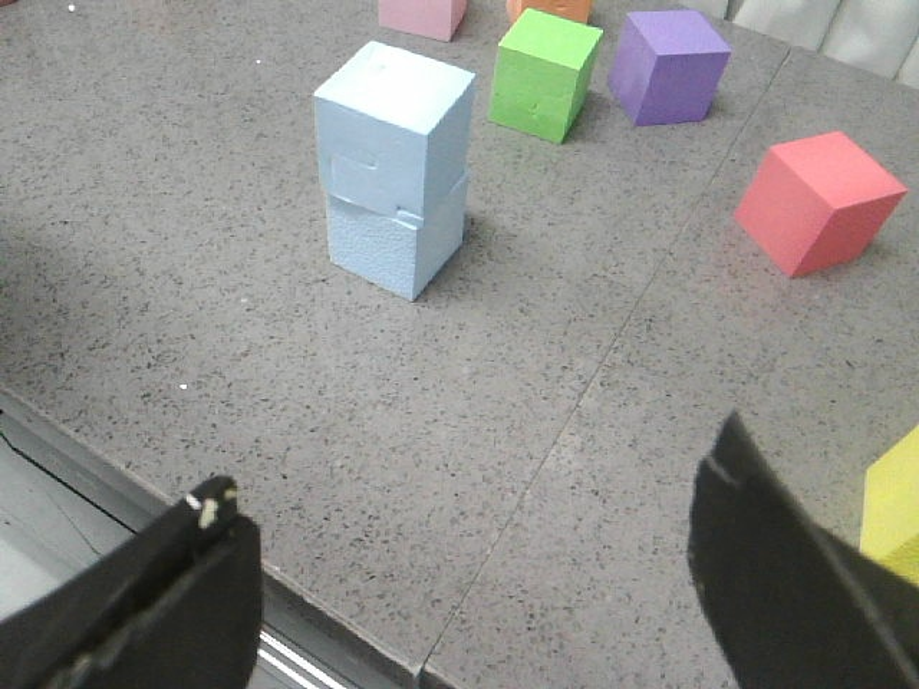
### Would panning the wrist camera slightly right bring the red cube located at x=819, y=200 nearer the image centre?
Yes.

### Pushing the blue block located at x=394, y=111 away from the red cube located at x=819, y=200: left or right, camera view?
Left.

### When swapping the blue block located at x=394, y=111 and the yellow cube located at x=892, y=480, which object travels toward the right of the frame: the blue block located at x=394, y=111 or the yellow cube located at x=892, y=480?
The blue block.

### Would turning the camera to the right make the yellow cube located at x=892, y=480 drift toward the edge of the frame?
No.

### Scrolling through this picture from its lower end, which of the yellow cube located at x=892, y=480 or the blue block located at x=394, y=111 do you come across first?
The yellow cube.

